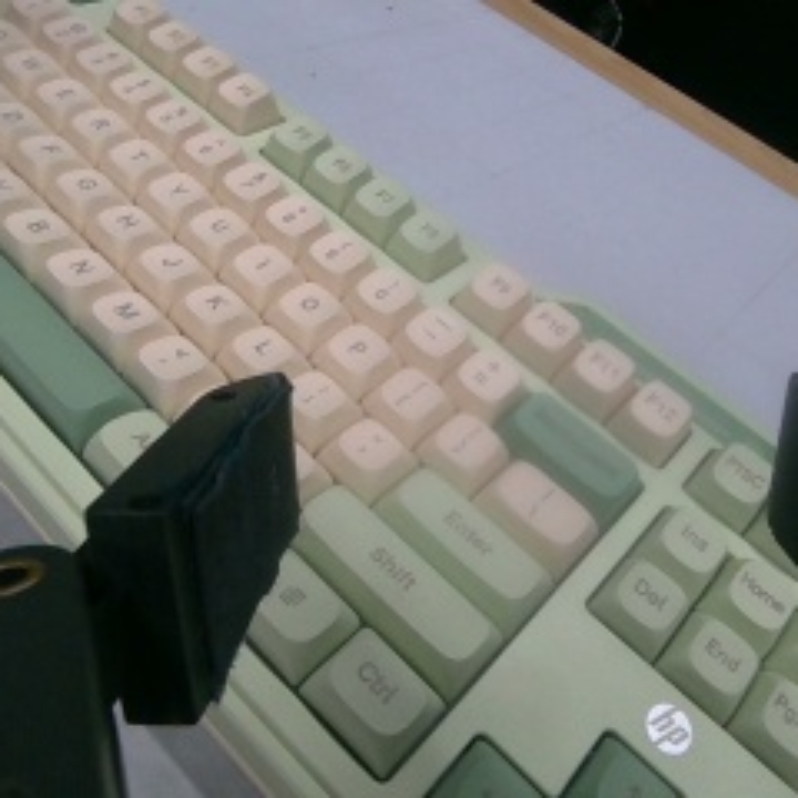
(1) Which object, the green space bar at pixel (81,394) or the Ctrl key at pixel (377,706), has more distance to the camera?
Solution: The green space bar.
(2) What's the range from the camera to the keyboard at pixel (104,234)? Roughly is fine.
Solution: 19 cm.
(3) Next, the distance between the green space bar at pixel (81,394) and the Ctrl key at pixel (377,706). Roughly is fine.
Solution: 9 cm.
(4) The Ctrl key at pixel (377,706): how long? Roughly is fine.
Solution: 2 cm.
